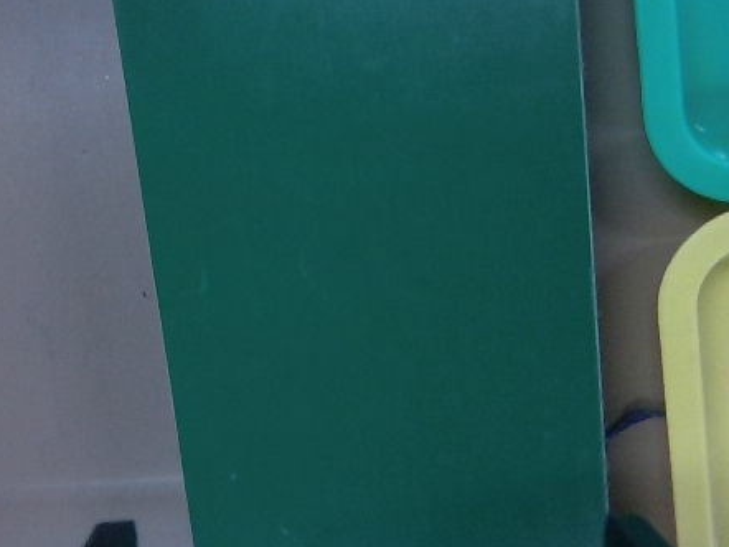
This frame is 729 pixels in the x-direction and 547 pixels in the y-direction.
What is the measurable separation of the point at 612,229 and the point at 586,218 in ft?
0.254

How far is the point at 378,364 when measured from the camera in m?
0.264

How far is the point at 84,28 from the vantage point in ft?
1.031

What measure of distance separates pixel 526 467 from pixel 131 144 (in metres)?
0.206

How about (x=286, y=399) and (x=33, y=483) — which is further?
(x=33, y=483)

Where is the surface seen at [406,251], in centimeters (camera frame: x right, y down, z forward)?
(1.4, -0.7, 25.6)

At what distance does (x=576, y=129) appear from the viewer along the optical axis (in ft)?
0.808

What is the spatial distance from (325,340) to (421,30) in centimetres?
10.7

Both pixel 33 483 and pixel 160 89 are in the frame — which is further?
pixel 33 483

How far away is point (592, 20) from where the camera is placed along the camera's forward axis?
30.7 centimetres

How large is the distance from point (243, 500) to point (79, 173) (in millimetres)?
158

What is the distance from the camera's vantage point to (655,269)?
32.5cm

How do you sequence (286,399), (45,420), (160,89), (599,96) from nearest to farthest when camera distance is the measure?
1. (160,89)
2. (286,399)
3. (599,96)
4. (45,420)

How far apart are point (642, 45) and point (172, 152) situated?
173 millimetres

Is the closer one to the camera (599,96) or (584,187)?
(584,187)

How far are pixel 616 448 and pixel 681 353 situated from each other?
6.2cm

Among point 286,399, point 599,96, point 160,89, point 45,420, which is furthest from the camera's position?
point 45,420

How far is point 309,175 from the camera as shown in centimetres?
25.2

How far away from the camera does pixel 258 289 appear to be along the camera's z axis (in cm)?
26.0

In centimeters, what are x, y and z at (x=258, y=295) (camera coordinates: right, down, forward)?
(-3.7, 0.8, 26.1)

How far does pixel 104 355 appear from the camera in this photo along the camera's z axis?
0.343m

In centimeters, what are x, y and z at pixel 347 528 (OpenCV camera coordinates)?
(-0.6, 9.2, 27.6)

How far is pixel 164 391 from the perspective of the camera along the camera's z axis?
0.345m
